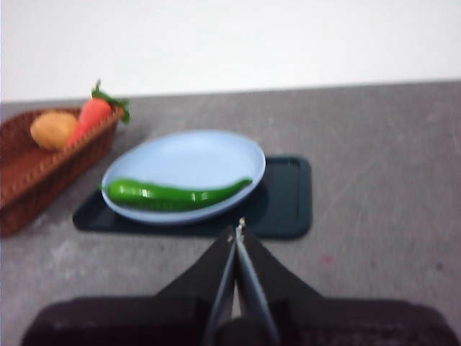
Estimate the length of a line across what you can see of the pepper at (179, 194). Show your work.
Actual span ~ 13.8 cm
Endpoints: (107, 194), (234, 194)
Span in pixels = 234 - 107 = 127 px
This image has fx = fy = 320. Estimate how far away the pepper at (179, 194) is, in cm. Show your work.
Depth = focal length * actual span / span in pixels = 320 * 13.8 / 127 = 34.8 cm
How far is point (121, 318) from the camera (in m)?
0.053
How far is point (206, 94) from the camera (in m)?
0.761
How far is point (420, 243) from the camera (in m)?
0.299
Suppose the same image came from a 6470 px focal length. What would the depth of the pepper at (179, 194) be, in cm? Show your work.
Depth = focal length * actual span / span in pixels = 6470 * 13.8 / 127 = 703.0 cm
